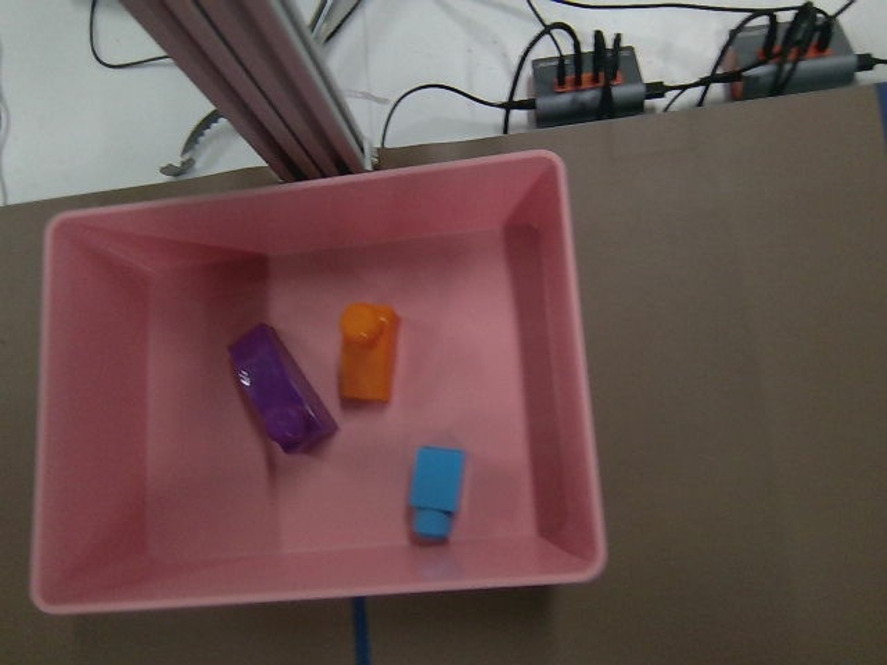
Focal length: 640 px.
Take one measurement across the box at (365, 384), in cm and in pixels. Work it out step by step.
Real size ≈ 31.3 cm
Edge pixels: (38, 416), (583, 364)
Apparent size = √((583 − 38)² + (416 − 364)²) = 547 px
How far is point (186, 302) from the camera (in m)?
0.473
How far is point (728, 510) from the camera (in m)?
0.423
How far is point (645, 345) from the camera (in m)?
0.443
